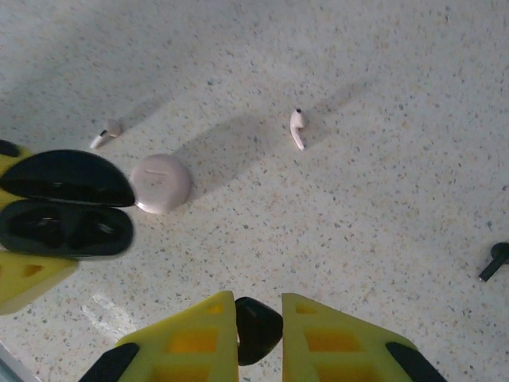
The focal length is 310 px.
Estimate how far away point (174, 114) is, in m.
0.28
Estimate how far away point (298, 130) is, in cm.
26.2
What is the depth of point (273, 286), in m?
0.24
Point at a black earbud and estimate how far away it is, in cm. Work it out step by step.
Position in the image: (255, 330)
Edges: (258, 301), (261, 359)
Size in the image = sqrt((261 - 258)^2 + (359 - 301)^2) = 58 px
True size: about 1.5 cm
Distance = focal length * true size / size in the image = 310 * 1.5 / 58 = 8.0 cm
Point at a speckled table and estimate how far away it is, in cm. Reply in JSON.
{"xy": [358, 199], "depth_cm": 24.4}
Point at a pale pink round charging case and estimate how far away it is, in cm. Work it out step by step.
Position in the image: (159, 183)
Edges: (154, 154), (168, 211)
Size in the image = sqrt((168 - 154)^2 + (211 - 154)^2) = 59 px
True size: about 4.8 cm
Distance = focal length * true size / size in the image = 310 * 4.8 / 59 = 25.2 cm
